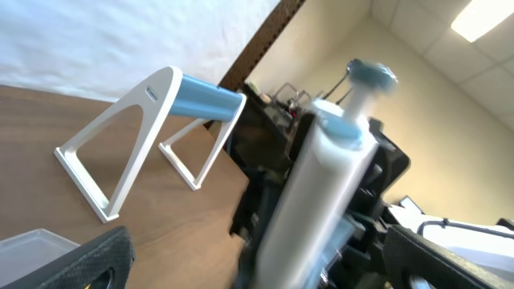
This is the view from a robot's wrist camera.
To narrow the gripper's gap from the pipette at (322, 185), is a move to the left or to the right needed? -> right
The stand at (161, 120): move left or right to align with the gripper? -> right
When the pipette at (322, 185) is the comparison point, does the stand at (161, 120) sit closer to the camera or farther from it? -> farther
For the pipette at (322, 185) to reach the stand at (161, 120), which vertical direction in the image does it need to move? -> up
